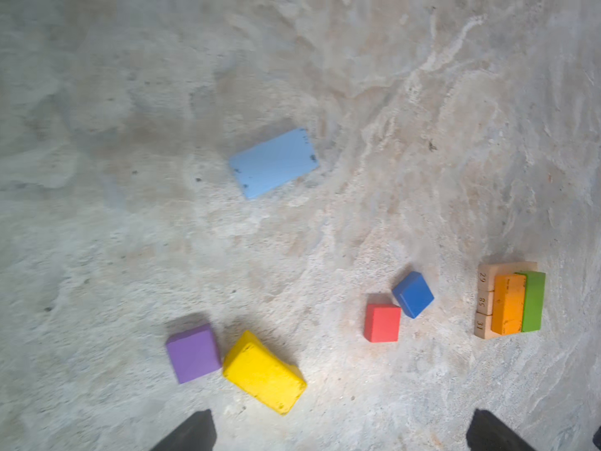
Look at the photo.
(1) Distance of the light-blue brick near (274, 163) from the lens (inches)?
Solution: The depth is 8.0 inches.
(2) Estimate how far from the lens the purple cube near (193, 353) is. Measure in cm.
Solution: Looks like 19.6 centimetres.
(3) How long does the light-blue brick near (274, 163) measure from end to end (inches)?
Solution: Best guess, 2.4 inches.
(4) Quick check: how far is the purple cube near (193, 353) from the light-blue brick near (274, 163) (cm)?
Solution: My estimate is 13.9 centimetres.
